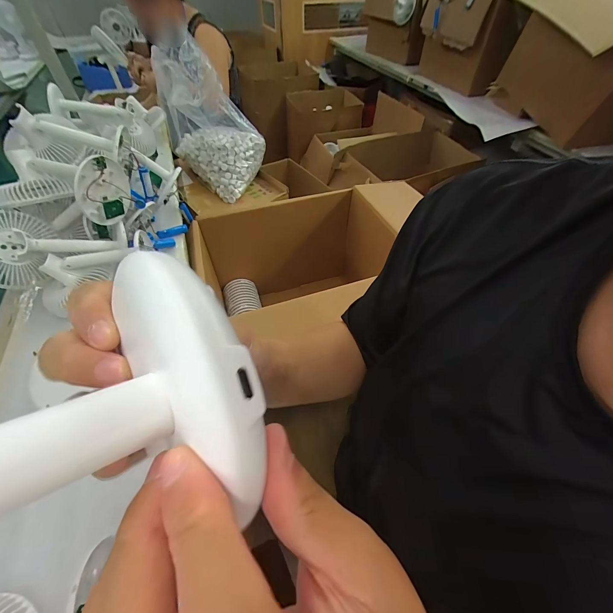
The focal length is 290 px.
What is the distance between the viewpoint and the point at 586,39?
27.18 inches

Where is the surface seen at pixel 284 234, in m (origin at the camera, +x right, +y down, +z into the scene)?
(-0.070, -0.227, 0.914)

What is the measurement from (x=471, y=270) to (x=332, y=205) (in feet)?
2.368

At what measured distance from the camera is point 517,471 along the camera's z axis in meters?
0.172

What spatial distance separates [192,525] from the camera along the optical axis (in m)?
0.066

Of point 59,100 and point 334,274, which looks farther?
point 334,274

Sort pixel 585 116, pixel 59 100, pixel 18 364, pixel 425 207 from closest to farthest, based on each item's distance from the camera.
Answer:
pixel 425 207 < pixel 18 364 < pixel 59 100 < pixel 585 116

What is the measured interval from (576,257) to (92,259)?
628mm

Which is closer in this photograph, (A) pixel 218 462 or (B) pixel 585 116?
(A) pixel 218 462

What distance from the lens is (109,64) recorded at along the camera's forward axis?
1.237 metres

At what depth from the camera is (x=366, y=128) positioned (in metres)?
1.817

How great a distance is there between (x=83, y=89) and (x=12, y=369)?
1727mm

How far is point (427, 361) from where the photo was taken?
23.3 centimetres

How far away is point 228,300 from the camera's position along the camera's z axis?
36.44 inches

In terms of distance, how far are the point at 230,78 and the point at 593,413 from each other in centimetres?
171.4

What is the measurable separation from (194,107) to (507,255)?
97.6cm

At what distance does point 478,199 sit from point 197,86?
94.1 centimetres

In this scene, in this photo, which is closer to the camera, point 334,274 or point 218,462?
point 218,462

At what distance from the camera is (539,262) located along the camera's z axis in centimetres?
17.8

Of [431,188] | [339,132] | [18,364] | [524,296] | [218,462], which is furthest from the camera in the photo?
[339,132]

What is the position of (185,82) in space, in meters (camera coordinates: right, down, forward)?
(-0.342, -0.636, 0.819)

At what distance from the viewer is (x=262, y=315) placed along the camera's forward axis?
550mm

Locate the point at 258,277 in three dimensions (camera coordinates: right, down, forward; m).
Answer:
(-0.169, -0.101, 1.014)
